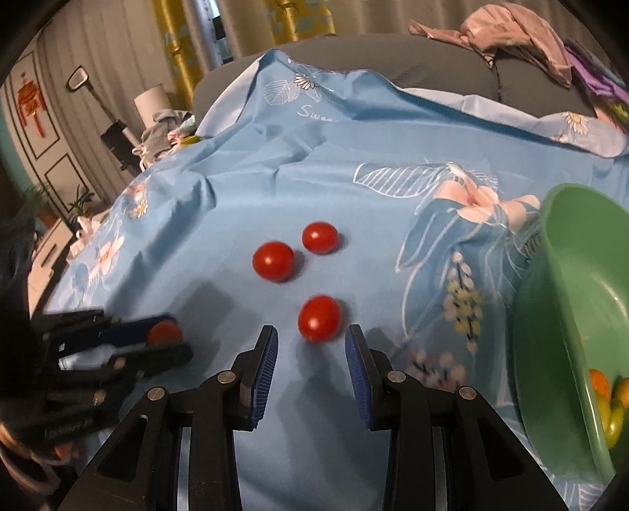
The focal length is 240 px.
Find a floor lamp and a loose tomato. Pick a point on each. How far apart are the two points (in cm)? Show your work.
Floor lamp: at (151, 98), depth ≈ 70.2 cm
Loose tomato: at (319, 317), depth ≈ 13.6 cm
Offset in the image plane ≈ 108.9 cm
Depth offset = 70.2 - 13.6 = 56.6 cm
Total distance = √(offset in the image plane² + depth offset²) = √(108.9² + 56.6²) = 122.7 cm
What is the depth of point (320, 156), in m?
0.29
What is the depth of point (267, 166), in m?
0.25
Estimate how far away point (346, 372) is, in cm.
13.1
